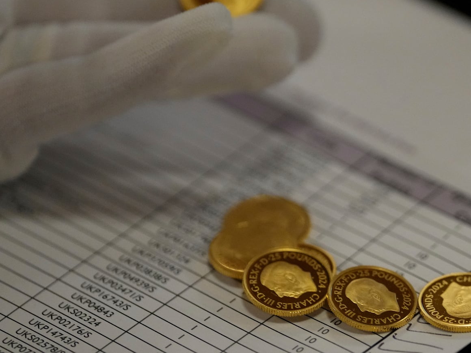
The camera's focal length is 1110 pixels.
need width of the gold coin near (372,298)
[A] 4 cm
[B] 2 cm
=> B
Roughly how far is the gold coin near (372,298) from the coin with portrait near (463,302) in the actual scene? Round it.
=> 2 cm
